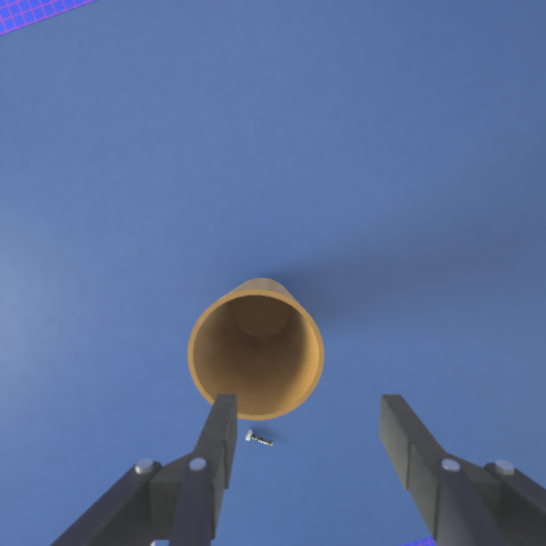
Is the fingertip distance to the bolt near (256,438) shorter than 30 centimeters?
Yep.

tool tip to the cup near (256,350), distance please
About 14.8 centimeters.

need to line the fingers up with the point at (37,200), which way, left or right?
Left.

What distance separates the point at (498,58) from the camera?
About 29.9 centimeters.

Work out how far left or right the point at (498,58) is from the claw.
16.1 centimeters to the right.

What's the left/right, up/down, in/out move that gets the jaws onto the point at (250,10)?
3.3 centimeters to the left / 23.5 centimeters up / 17.6 centimeters forward.

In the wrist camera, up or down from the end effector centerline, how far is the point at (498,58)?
20.1 centimeters up.

